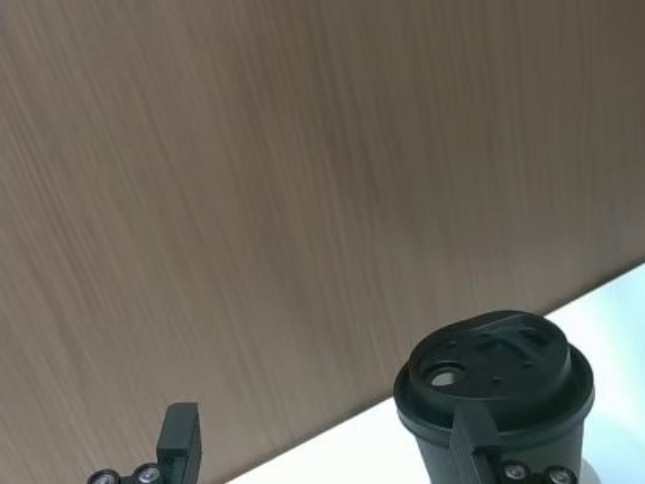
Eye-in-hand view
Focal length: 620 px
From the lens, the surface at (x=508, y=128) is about 44.5cm away.
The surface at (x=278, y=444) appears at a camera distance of 41.6cm.
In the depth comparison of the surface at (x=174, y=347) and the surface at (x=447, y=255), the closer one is the surface at (x=174, y=347).
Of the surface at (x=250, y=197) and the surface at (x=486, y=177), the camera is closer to the surface at (x=250, y=197).
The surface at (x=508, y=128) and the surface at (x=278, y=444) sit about 27.4cm from each other.
